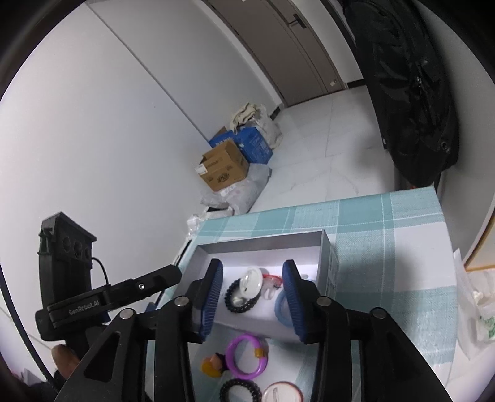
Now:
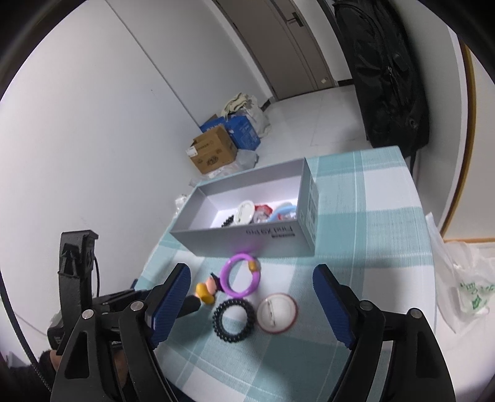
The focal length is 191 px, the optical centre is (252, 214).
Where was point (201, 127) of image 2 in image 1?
[210, 141]
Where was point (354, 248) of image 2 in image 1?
hidden
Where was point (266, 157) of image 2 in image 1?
[280, 171]
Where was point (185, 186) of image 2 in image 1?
[197, 204]
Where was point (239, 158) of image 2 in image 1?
[251, 173]
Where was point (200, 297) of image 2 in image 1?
[205, 372]
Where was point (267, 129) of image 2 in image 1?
[278, 139]
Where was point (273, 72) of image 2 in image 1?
[280, 78]
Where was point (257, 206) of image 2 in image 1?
[265, 276]
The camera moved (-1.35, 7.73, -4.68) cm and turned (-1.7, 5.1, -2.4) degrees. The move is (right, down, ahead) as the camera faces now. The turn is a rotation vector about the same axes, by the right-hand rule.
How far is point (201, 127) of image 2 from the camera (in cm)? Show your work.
In image 1: (210, 141)
Lens distortion: too large to triangulate
Depth by eye ≈ 131.6 cm
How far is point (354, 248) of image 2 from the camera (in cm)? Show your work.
In image 1: hidden, so can't triangulate
Depth by eye ≈ 17.2 cm
